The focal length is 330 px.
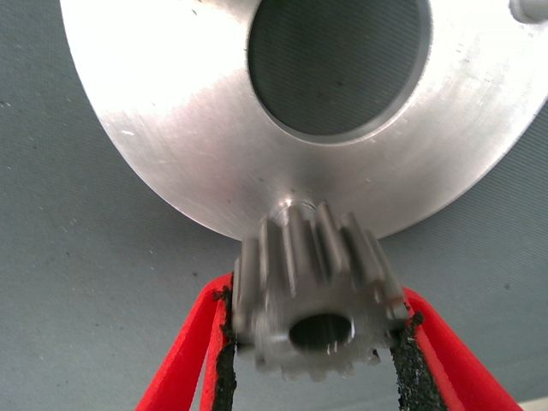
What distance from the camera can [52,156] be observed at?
3.97 inches

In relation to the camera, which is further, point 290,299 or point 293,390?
point 293,390

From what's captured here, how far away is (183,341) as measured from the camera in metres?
0.07

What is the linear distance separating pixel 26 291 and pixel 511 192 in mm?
197

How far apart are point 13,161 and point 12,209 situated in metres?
0.02

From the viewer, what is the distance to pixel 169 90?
3.44 inches

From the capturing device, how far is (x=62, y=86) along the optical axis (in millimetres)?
90

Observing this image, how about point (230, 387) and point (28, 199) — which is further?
point (28, 199)

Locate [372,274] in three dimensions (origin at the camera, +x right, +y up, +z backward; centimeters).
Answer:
(1.9, -1.4, -6.9)

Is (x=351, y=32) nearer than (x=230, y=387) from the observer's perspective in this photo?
No

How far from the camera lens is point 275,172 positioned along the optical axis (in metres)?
0.10

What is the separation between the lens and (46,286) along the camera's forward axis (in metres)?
0.13

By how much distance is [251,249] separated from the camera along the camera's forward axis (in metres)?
0.08

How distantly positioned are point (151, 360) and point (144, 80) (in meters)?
0.14

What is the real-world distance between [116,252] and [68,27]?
7.6cm

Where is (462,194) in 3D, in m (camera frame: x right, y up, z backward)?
(0.072, 0.005, -0.129)

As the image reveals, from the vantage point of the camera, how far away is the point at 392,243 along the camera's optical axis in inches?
5.48
